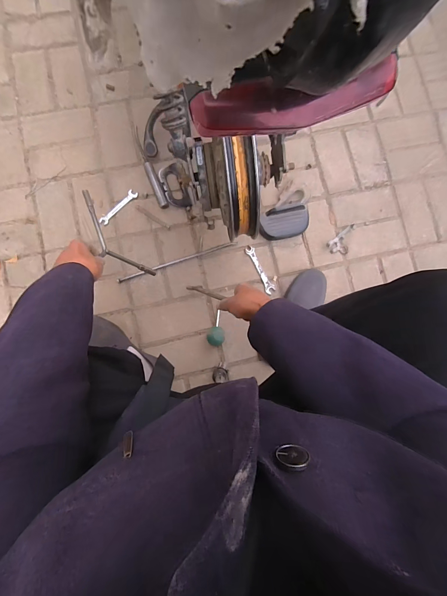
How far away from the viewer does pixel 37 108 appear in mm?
848

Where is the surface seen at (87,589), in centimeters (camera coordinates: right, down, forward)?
(-6.2, 13.2, 13.1)

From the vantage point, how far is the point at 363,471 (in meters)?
0.193

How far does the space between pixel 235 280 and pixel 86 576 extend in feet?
2.293

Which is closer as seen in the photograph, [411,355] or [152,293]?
[411,355]

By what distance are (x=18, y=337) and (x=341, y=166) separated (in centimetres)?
92.4

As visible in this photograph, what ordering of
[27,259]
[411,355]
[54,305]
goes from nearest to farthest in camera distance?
[54,305]
[411,355]
[27,259]

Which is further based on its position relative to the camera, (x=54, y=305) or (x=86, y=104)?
(x=86, y=104)

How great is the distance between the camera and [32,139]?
83.1cm

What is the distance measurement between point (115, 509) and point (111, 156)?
89.8 cm

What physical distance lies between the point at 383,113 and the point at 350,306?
76.8 cm

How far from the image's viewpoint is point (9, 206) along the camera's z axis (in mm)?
804

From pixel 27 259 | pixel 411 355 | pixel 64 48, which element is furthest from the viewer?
pixel 64 48

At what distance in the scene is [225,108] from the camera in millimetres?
184

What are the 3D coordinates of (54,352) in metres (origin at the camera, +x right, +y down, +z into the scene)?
(-0.176, 0.056, 0.301)

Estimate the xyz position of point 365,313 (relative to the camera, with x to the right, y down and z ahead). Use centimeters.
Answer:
(23.3, 2.5, 47.2)

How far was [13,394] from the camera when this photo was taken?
24.9 cm

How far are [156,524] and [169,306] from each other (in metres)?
0.657

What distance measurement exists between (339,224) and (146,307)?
0.603 metres

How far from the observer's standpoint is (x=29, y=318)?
32.5 cm

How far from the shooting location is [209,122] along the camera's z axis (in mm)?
186

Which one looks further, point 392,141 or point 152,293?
point 392,141

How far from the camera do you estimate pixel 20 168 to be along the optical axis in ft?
2.685
